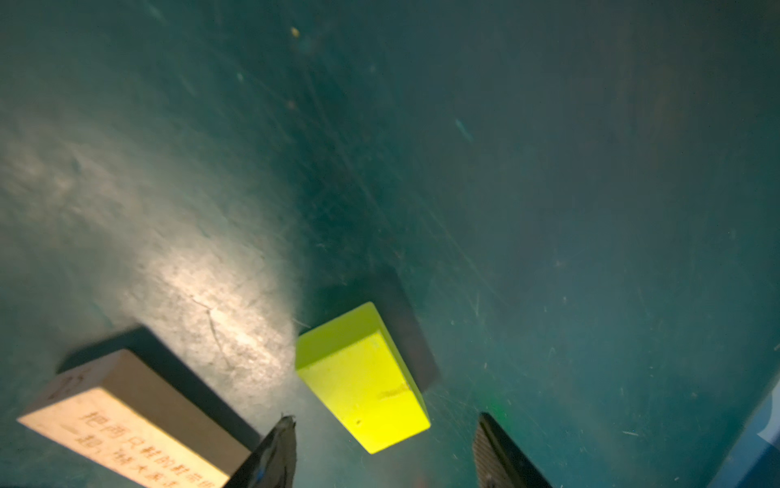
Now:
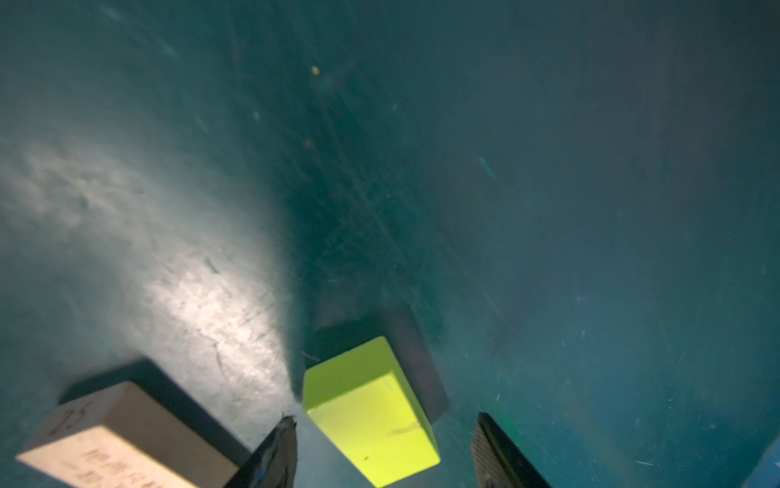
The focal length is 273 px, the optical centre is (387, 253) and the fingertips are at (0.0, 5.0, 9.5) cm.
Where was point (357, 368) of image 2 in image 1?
[347, 332]
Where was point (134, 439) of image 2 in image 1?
[132, 403]
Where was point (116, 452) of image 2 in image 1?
[115, 415]
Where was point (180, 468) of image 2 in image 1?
[178, 434]
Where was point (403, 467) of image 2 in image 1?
[394, 432]
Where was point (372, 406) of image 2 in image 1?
[362, 368]
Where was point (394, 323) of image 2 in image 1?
[381, 288]
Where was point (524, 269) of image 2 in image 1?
[504, 232]
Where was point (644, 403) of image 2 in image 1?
[627, 372]
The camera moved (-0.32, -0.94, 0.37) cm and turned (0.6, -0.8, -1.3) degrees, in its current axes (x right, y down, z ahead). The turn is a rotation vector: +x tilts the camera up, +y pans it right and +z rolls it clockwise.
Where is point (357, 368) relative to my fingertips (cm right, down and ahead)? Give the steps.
Match in image 1: (347, 332)
Lens distortion: small
With the camera's turn undone = (347, 332) rotated by (-0.6, 0.8, 1.3) degrees = (349, 334)
Parallax in y = 334 − 368 = -34 px
Pixels from centre = 334 − 253 = 81 px
Depth = (focal length × move down − pixels from centre × move ahead) ÷ parallax = (273 × (-0.94) − 81 × 0.37) ÷ (-34) = (-256.62 − 29.97) ÷ (-34) = -286.59 ÷ (-34) = 8.4 cm
Right of the camera ≈ -0.9 cm
Down from the camera ≈ 3.3 cm
Offset = (right, down, depth) − fingertips = (-0.9, 3.3, 8.4) − (0.0, 5.0, 9.5) = (-0.9, -1.7, -1.1) cm
Between the fingers? no
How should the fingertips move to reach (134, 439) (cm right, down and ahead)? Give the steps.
Match in image 1: (132, 403)
Lens distortion: small
With the camera's turn undone = (132, 403) rotated by (-0.6, 0.8, 1.3) degrees = (134, 399)
Parallax in y = 399 − 439 = -40 px
Pixels from centre = 399 − 253 = 146 px
Depth = (focal length × move down − pixels from centre × move ahead) ÷ parallax = (273 × (-0.94) − 146 × 0.37) ÷ (-40) = (-256.62 − 54.02) ÷ (-40) = -310.64 ÷ (-40) = 7.8 cm
Right of the camera ≈ -7.2 cm
Down from the camera ≈ 5.0 cm
Offset = (right, down, depth) − fingertips = (-7.2, 5.0, 7.8) − (0.0, 5.0, 9.5) = (-7.2, 0.0, -1.7) cm
Between the fingers? no
